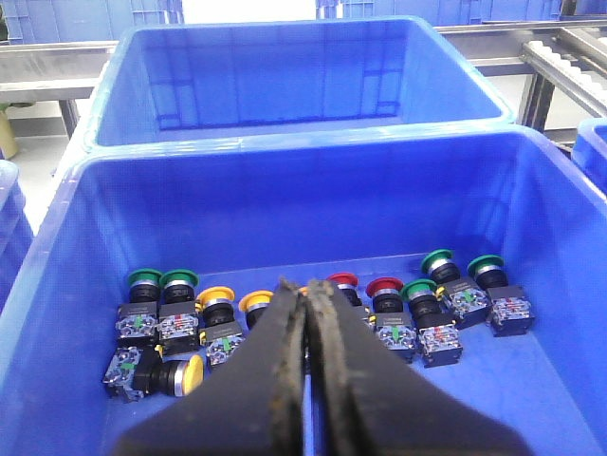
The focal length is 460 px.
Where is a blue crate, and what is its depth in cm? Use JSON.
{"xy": [258, 211], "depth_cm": 46.3}
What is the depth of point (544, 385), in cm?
41.6
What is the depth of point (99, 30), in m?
1.311
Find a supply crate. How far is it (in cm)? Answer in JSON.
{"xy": [177, 85], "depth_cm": 70.7}
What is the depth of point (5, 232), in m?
0.367
